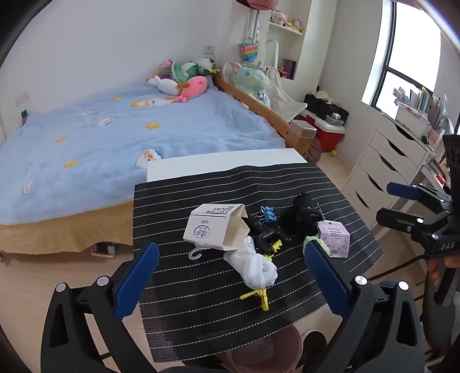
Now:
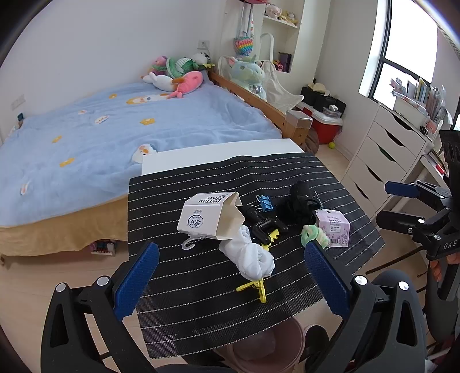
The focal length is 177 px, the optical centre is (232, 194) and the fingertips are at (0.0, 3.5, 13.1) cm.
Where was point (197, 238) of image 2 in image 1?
[203, 248]
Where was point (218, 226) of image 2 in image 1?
[225, 237]
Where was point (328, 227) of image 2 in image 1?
[329, 238]
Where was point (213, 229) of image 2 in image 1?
[220, 240]
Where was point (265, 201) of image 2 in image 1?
[269, 212]
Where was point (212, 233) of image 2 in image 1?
[219, 244]
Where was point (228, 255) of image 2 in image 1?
[232, 265]
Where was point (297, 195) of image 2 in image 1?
[300, 207]
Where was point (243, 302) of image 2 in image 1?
[246, 310]
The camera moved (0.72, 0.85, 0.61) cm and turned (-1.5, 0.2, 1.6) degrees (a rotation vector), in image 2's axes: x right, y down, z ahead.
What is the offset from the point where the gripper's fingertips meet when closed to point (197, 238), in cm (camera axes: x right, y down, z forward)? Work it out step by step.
Same point in image 1: (203, 248)
Lens distortion: small
With the camera's turn undone = (203, 248) rotated by (1.5, -0.2, -1.6) degrees = (204, 244)
Disparity in x = 204 - 197 = 7 px, too small to triangulate
Estimated depth ~ 19.7 cm
Right of the camera ~ -4.0 cm
Down from the camera ~ 5.1 cm
Offset = (right, down, depth) - fingertips = (-4.0, 5.1, 19.7) - (0.0, 3.5, 13.1) = (-4.0, 1.6, 6.6) cm
Is that point where the fingertips would close? no
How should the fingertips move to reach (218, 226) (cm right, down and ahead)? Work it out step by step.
Same point in image 1: (225, 237)
Lens distortion: small
With the camera's turn undone = (225, 237) rotated by (1.5, -0.2, -1.6) degrees = (226, 232)
Disparity in x = 226 - 218 = 8 px, too small to triangulate
Estimated depth ~ 19.9 cm
Right of the camera = (x - centre x) * depth / focal length = (218 - 232) * 19.9 / 177 = -1.6 cm
Down from the camera = (y - centre y) * depth / focal length = (226 - 194) * 19.9 / 177 = 3.6 cm
Offset = (right, down, depth) - fingertips = (-1.6, 3.6, 19.9) - (0.0, 3.5, 13.1) = (-1.6, 0.1, 6.8) cm
Is that point where the fingertips would close? no
